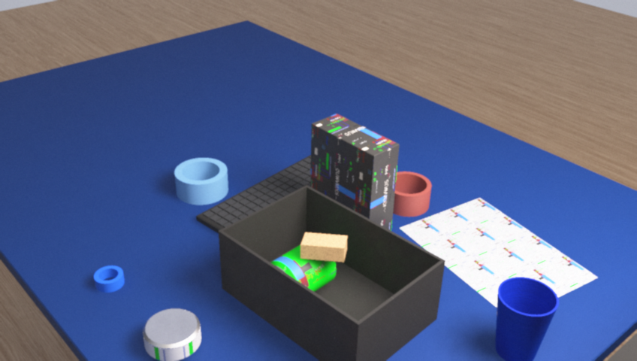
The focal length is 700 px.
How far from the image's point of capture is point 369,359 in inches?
39.62

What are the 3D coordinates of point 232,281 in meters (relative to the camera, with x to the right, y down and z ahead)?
(-0.141, 0.166, 1.144)

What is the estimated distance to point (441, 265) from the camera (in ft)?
3.476

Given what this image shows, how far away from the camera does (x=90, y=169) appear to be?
1501mm

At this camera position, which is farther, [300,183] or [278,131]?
[278,131]

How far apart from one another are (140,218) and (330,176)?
1.253 ft

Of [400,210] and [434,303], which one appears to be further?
[400,210]

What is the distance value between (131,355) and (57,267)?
0.270 meters

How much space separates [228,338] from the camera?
107.9 centimetres

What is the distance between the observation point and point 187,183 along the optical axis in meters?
1.372

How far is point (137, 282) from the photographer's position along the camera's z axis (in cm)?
118.8

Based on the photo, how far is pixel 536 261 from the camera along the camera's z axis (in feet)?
4.137

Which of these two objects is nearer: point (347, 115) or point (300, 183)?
point (300, 183)

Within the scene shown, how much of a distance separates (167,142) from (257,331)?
2.166 ft

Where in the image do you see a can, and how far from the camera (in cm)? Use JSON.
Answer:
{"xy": [172, 335], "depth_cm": 103.5}

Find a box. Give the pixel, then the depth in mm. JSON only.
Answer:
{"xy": [354, 167], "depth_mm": 1228}

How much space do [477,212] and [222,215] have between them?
50.4cm

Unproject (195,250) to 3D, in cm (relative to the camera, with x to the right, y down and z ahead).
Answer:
(-22.4, 12.6, 126.8)

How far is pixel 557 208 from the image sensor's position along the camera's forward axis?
141.0 centimetres
